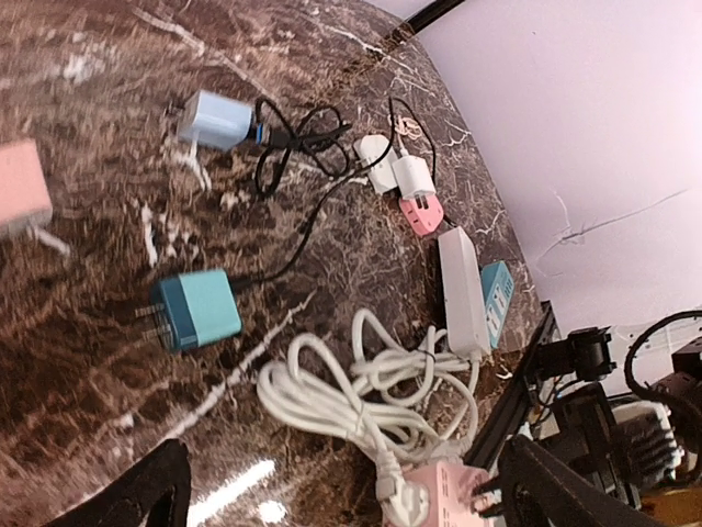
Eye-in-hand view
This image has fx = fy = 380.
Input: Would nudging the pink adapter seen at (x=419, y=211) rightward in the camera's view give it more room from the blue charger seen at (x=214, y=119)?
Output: Yes
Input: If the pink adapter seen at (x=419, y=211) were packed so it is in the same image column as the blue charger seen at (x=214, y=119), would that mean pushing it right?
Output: No
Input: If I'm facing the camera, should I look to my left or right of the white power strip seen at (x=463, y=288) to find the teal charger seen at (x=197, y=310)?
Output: Right
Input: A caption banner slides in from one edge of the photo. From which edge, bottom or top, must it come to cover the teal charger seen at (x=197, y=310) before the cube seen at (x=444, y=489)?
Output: Top
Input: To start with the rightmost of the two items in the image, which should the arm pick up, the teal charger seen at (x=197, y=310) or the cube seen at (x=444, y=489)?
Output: The cube
